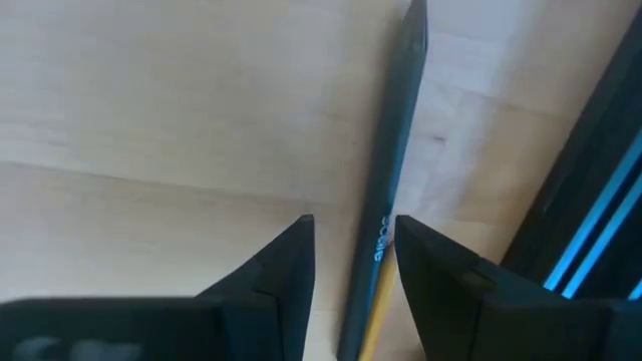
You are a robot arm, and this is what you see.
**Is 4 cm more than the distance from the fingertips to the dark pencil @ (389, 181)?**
Yes

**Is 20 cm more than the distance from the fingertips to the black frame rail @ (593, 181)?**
Yes

